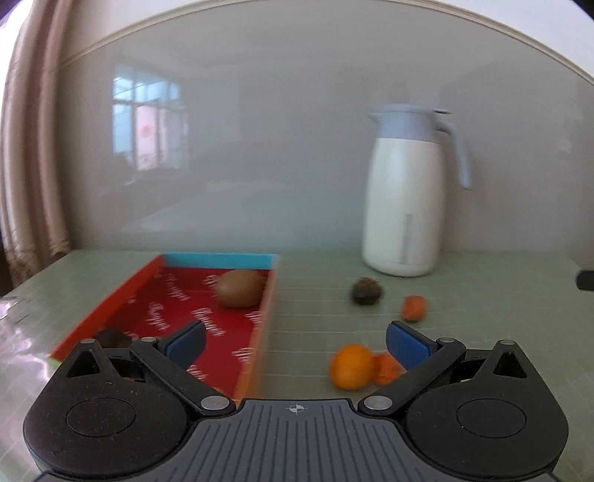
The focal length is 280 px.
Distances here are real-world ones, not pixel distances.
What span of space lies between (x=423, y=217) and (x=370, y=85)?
26.9 cm

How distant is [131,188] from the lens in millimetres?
530

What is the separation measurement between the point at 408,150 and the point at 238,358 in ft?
1.148

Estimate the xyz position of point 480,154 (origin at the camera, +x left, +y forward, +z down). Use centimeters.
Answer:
(-37.7, 45.1, -21.0)

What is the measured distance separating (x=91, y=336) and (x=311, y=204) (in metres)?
0.424

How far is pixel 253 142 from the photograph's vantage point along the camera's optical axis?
48.6 cm

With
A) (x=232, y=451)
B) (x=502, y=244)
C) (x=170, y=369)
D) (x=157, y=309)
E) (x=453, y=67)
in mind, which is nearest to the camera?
(x=232, y=451)

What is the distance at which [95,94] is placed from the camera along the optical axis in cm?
45.3

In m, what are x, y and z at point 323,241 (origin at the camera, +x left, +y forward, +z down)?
(-0.052, 0.540, -0.030)

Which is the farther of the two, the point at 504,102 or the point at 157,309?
the point at 504,102

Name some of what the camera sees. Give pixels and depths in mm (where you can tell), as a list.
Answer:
- small orange-red fruit (385,367): 211 mm
- white thermos jug (405,200): 377 mm
- brown kiwi (238,288): 323 mm
- curtain (26,148)
- red box (174,311): 325 mm
- dark round fruit (366,290): 342 mm

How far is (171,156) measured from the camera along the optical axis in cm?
50.3

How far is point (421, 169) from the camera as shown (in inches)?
14.25

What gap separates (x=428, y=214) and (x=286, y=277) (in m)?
0.239

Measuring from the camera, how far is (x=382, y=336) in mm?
286

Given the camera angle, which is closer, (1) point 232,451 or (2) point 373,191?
(1) point 232,451

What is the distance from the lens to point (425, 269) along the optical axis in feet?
1.347

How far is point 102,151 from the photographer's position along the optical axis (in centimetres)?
50.3
